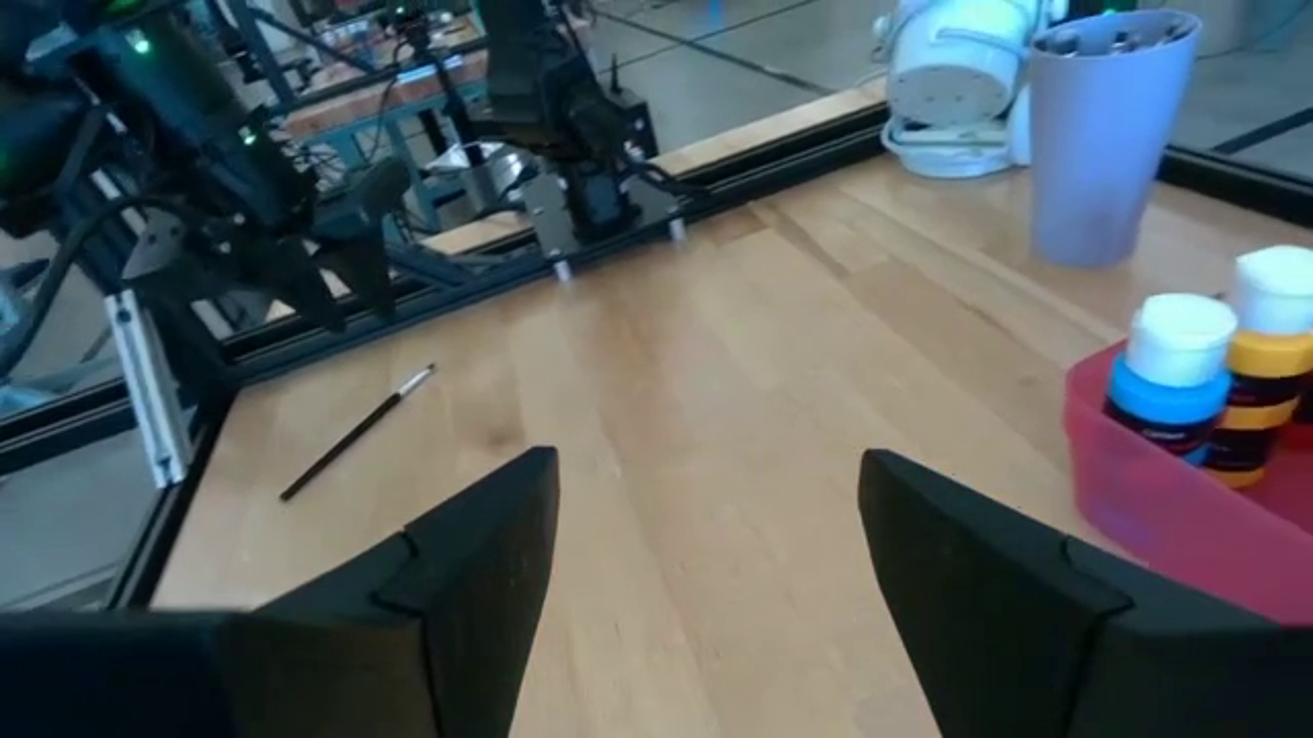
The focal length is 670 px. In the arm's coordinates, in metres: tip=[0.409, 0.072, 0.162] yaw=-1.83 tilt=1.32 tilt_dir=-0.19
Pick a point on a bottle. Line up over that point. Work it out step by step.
Bottle: at (1170, 382)
Going straight down, the gripper lands: below the picture
Gap right in the picture ≈ 0.143 m
Gap up in the picture ≈ 0.101 m
Picture right, in the arm's axes = (cos(yaw), sin(yaw)) = (cos(-1.83), sin(-1.83)) = (-0.256, -0.967)
Picture up, in the arm's axes = (-sin(yaw), cos(yaw)) = (0.967, -0.256)
Move = gap right * picture right + gap up * picture up = 0.143 * (-0.256, -0.967) + 0.101 * (0.967, -0.256) = (0.061, -0.164) m
Target = tip + move = (0.409, 0.072) + (0.061, -0.164) = (0.470, -0.092) m
Length of the move = sqrt(0.061^2 + (-0.164)^2) = 0.175 m
Lined up to begin with (within 0.02 m)? 0.175 >= 0.02, so no
